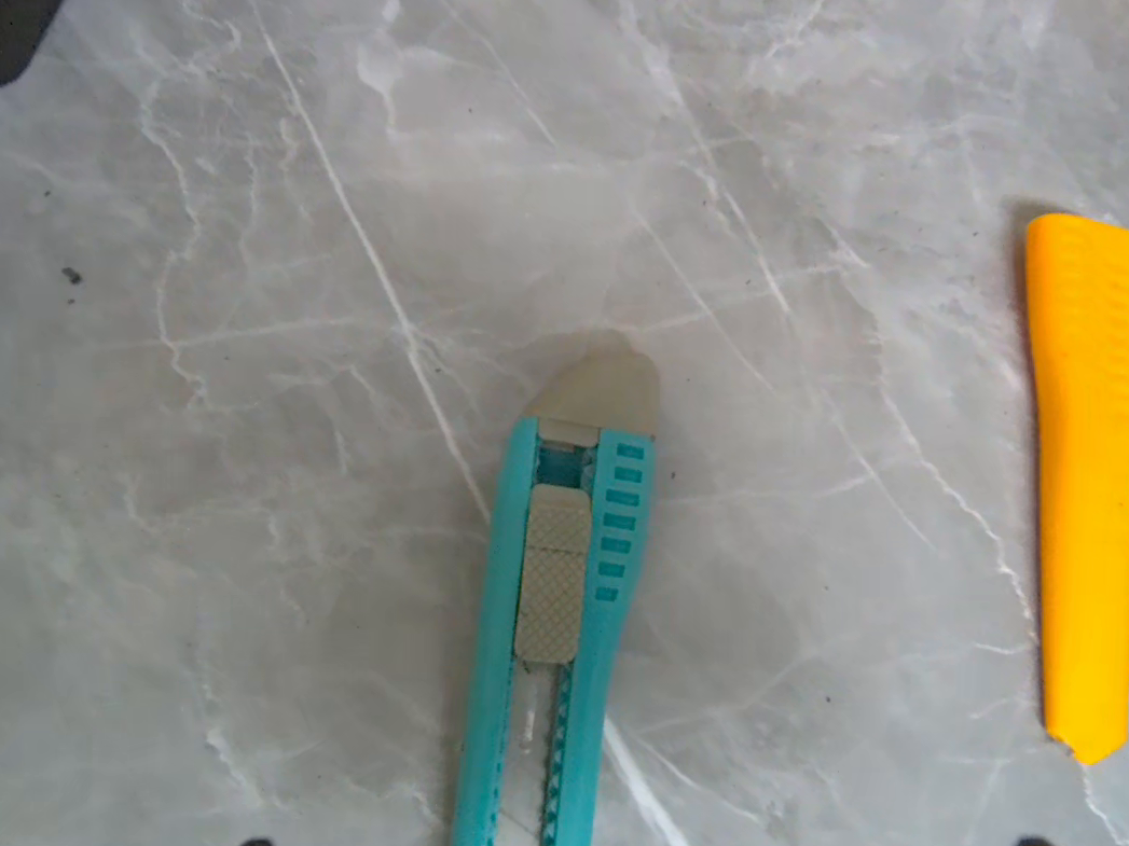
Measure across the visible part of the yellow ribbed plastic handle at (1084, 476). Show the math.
Real size: about 14.0 cm
Endpoints: (1084, 219), (1084, 763)
Apparent size = 763 - 219 = 544 px
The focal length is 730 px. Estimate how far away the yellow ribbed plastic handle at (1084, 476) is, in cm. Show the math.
Distance from the camera = focal length * real size / apparent size = 730 * 14.0 / 544 = 18.8 cm
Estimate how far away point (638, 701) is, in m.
0.17
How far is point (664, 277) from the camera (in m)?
0.19
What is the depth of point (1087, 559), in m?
0.19
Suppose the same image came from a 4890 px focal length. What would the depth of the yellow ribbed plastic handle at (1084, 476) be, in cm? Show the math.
Distance from the camera = focal length * real size / apparent size = 4890 * 14.0 / 544 = 125.8 cm
